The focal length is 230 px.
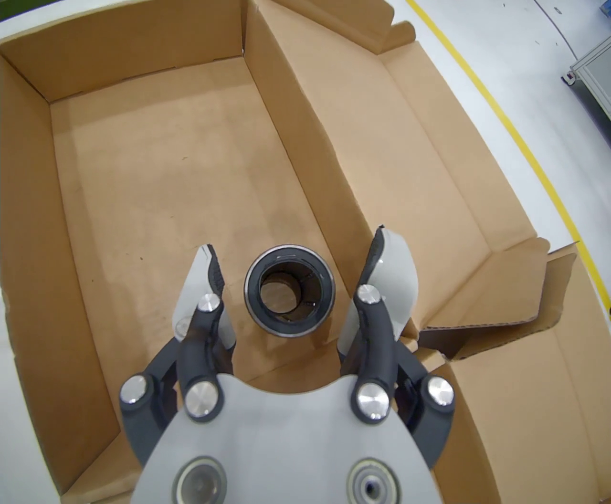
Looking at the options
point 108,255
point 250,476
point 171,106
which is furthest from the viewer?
point 171,106

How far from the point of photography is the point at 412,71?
293 millimetres

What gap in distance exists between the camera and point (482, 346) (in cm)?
12.5

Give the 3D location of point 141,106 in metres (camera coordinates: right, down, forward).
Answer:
(-0.150, -0.134, 0.213)

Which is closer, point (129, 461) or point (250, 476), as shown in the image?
point (250, 476)

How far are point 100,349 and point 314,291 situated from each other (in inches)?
6.63

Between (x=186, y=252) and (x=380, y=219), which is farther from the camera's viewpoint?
(x=186, y=252)

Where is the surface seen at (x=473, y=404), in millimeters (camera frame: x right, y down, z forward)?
(111, 99, 131)

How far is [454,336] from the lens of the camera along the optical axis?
0.13 m

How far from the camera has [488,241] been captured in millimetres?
256

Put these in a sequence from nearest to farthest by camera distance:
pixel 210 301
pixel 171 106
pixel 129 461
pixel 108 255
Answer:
pixel 210 301 → pixel 129 461 → pixel 108 255 → pixel 171 106

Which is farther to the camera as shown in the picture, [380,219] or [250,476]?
[380,219]

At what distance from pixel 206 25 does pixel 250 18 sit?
42mm

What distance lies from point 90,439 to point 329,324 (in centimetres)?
17.5

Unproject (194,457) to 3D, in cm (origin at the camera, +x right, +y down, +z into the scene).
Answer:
(-2.2, 4.7, 4.8)

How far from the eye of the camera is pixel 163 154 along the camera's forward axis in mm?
206

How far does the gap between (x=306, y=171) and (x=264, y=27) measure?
127 mm

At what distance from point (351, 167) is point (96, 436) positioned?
0.795 feet

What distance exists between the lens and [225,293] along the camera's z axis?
18.7 cm

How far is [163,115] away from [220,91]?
0.06 metres

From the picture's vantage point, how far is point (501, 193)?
0.26 meters

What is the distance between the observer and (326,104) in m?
0.17

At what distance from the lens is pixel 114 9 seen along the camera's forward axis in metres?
0.16
